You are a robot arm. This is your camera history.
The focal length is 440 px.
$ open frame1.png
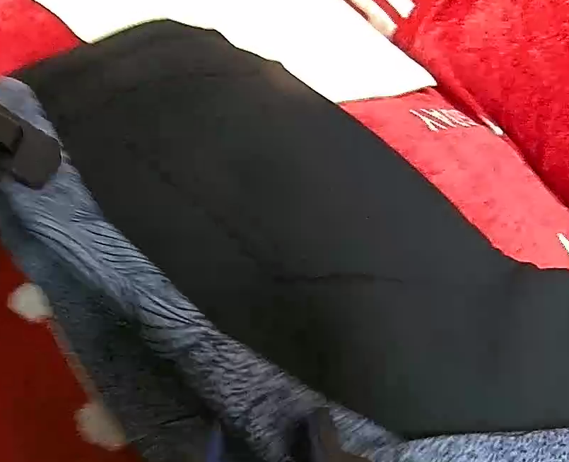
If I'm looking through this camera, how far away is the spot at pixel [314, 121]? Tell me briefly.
About 22.6 cm.
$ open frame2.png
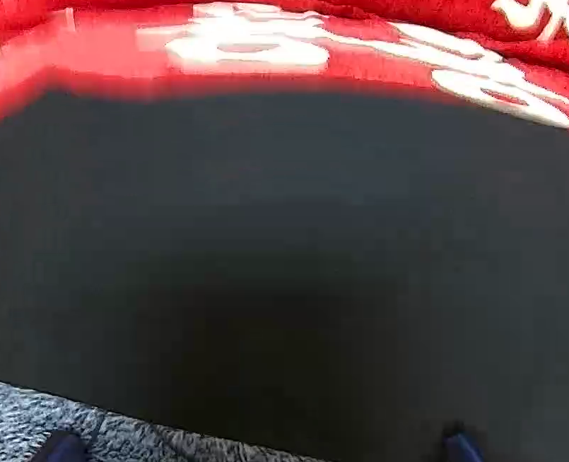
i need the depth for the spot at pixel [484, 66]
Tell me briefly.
Depth: 37.6 cm.
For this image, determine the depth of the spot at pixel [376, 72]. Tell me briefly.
It's 32.9 cm away.
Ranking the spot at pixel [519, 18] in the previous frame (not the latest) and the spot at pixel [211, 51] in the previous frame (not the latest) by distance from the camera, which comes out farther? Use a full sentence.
I'd go with the spot at pixel [519, 18] in the previous frame (not the latest).
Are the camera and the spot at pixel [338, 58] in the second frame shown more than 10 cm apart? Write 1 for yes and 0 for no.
1
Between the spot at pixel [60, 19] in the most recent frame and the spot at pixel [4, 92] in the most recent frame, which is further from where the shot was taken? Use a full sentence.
I'd go with the spot at pixel [60, 19] in the most recent frame.
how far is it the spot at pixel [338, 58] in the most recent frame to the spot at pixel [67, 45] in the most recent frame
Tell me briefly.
I get 26.1 cm.
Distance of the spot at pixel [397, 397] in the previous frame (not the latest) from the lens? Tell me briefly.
Maybe 14.0 cm.
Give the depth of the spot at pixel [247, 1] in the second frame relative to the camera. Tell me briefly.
41.4 cm.
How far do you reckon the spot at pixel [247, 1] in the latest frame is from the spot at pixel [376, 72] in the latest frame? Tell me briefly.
That's roughly 18.1 cm.
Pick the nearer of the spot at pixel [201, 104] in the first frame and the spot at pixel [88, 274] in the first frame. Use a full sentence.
The spot at pixel [88, 274] in the first frame is closer to the camera.
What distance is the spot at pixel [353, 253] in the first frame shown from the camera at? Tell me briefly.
Roughly 16.9 cm from the viewpoint.
